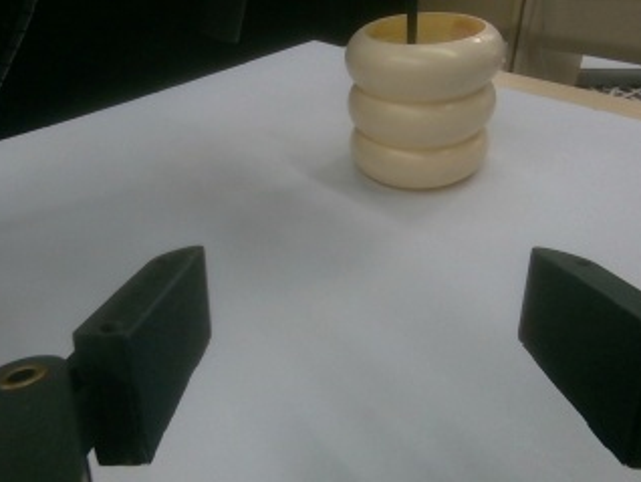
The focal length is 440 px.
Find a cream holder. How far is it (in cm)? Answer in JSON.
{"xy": [420, 97], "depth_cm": 26.9}
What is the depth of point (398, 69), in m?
0.263
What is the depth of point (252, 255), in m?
0.275
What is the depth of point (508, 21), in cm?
148.0
